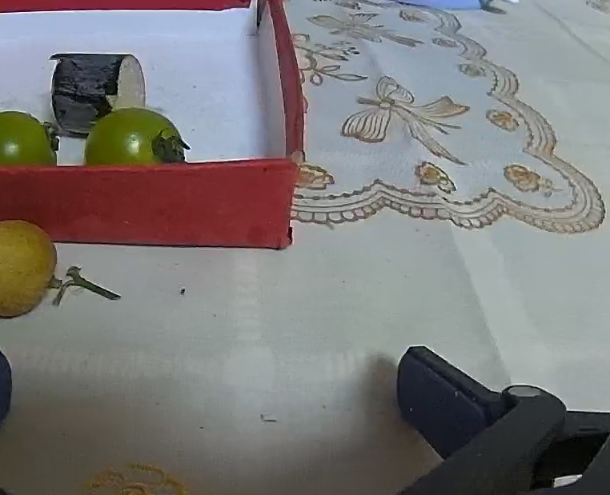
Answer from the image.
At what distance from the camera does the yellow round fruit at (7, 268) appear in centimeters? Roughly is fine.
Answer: Around 15 centimetres.
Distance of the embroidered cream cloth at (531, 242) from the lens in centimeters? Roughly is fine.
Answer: The depth is 22 centimetres.
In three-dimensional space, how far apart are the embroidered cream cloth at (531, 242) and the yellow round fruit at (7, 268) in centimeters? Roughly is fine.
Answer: My estimate is 18 centimetres.
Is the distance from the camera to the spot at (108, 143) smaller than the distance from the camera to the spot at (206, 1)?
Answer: yes
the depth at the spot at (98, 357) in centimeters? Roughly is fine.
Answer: Approximately 16 centimetres.
